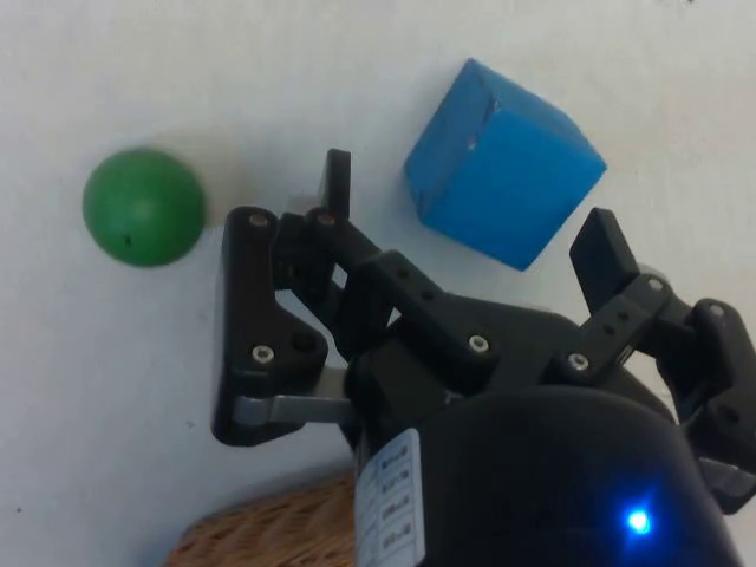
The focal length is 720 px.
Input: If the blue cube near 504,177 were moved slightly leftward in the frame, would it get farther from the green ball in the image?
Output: no
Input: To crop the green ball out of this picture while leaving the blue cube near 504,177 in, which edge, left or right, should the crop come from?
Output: left
